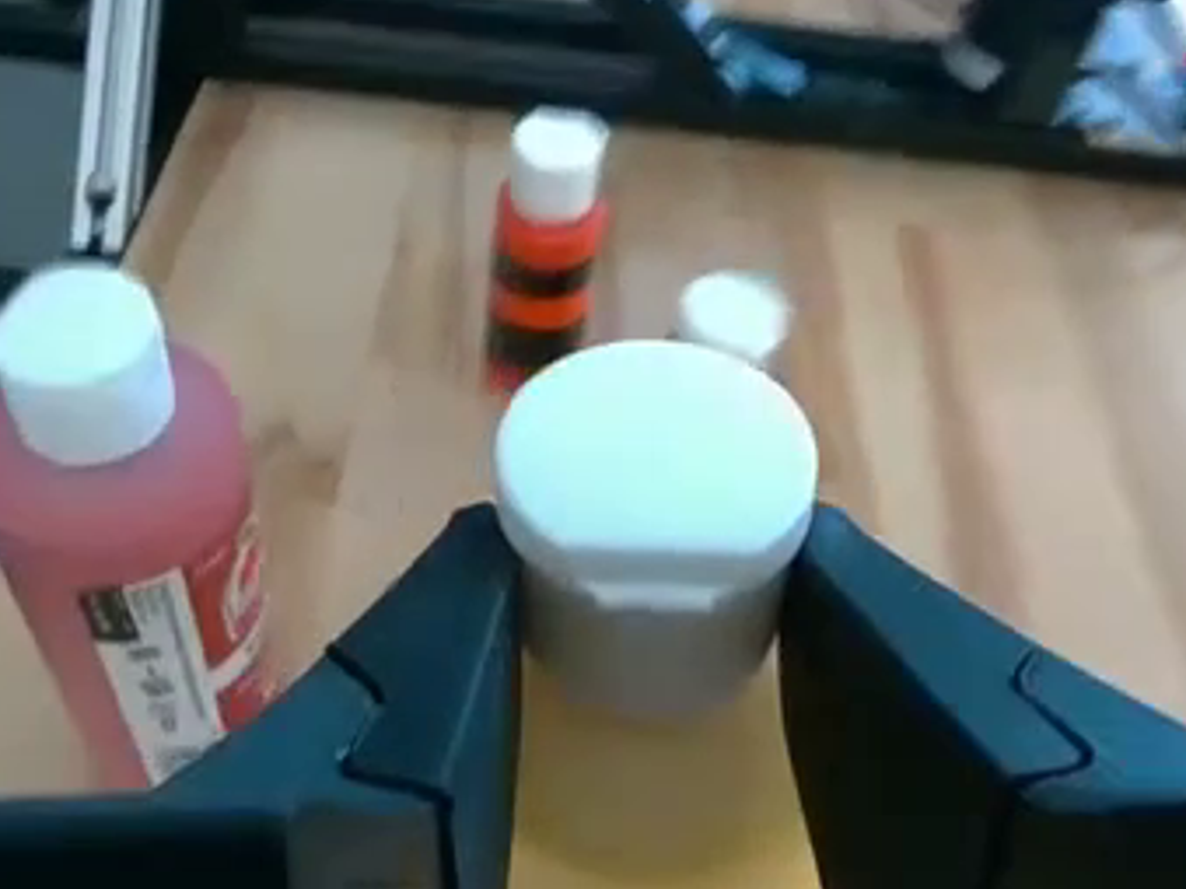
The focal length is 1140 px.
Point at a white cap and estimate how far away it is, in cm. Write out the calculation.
Pixel: (71, 334)
Endpoints: (47, 272), (121, 457)
Size in the image = √((121 − 47)² + (457 − 272)²) = 199 px
Actual size ≈ 3.3 cm
Depth = focal length × actual size ÷ size in the image = 1140 × 3.3 ÷ 199 = 18.9 cm
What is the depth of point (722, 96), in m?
0.497
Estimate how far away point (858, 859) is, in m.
0.081
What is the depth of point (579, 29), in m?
0.519
